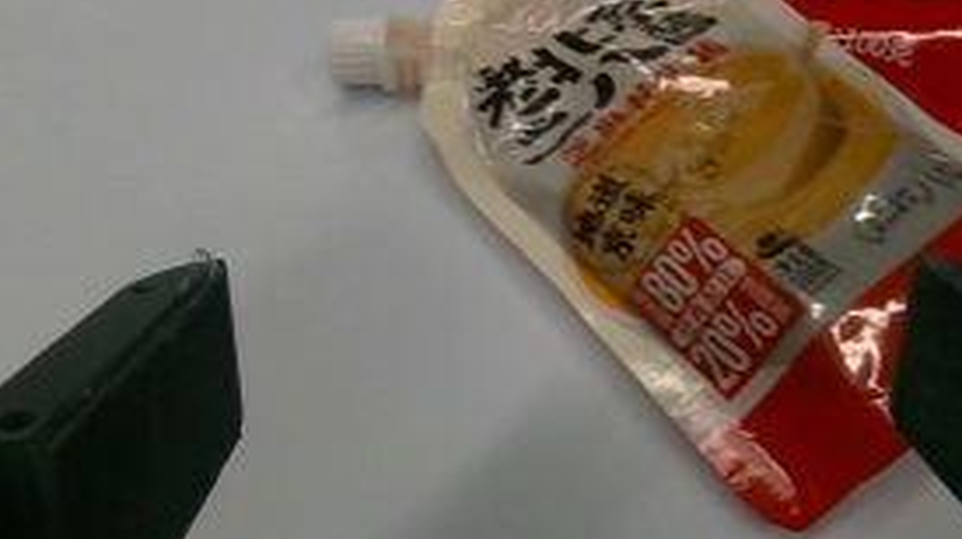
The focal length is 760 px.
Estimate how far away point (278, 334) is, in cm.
17.0
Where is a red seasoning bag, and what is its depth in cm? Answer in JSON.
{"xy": [718, 183], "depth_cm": 15.4}
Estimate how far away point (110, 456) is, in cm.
6.8
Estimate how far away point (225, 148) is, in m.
0.204
